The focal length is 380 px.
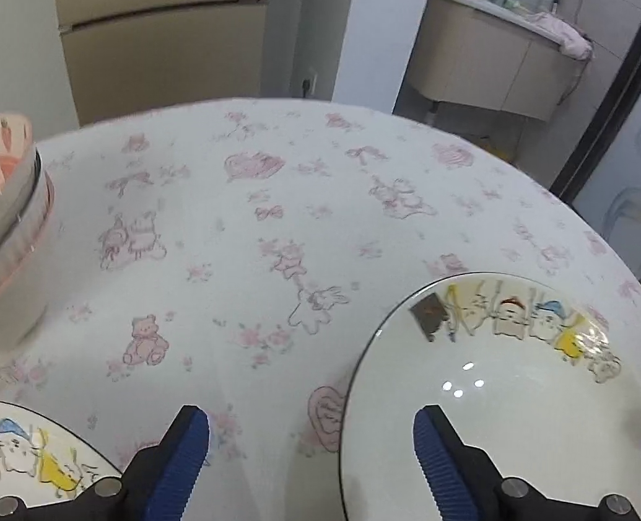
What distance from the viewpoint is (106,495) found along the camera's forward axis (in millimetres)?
62

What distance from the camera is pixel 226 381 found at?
17.0 centimetres

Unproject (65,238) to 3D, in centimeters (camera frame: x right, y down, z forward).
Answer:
(-16.9, -2.0, 21.2)

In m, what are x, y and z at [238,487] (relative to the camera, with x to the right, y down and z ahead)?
(-0.035, 0.095, 0.138)

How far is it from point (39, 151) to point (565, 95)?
186.5 centimetres

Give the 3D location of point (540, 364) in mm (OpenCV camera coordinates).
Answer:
(134, 58, 196)

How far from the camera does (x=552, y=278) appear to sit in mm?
258

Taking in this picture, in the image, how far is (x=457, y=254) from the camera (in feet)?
0.83

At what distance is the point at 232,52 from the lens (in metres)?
0.87

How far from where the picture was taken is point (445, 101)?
127.7cm

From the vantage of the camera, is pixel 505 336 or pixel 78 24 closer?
pixel 505 336

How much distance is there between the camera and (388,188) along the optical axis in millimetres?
289

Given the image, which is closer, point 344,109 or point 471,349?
point 471,349

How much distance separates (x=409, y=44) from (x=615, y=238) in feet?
4.29

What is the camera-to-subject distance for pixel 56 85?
3.612 feet

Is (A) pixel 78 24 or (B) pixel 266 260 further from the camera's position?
(A) pixel 78 24

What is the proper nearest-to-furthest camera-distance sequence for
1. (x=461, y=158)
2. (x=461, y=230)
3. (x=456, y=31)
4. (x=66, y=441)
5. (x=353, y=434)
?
(x=66, y=441)
(x=353, y=434)
(x=461, y=230)
(x=461, y=158)
(x=456, y=31)

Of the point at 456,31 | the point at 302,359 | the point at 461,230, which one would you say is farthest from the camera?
the point at 456,31

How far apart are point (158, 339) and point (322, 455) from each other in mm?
100

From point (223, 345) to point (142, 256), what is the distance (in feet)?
0.26

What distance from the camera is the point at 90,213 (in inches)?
9.02

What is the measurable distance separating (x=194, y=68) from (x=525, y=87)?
1246 millimetres

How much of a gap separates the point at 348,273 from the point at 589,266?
231 millimetres
